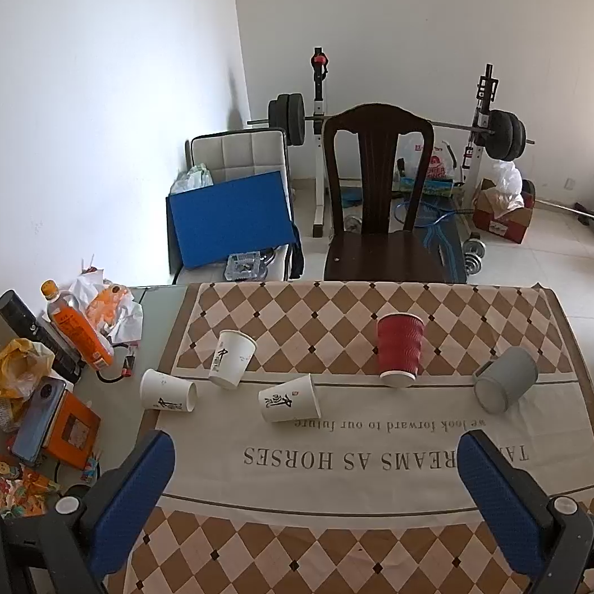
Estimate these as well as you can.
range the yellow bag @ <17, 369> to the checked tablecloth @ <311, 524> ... 58.6 cm
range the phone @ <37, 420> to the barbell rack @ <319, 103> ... 196.9 cm
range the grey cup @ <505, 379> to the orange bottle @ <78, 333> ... 77.1 cm
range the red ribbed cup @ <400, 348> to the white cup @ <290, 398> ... 20.3 cm
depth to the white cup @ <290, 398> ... 52.7 cm
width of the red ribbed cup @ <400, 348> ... 7.8 cm
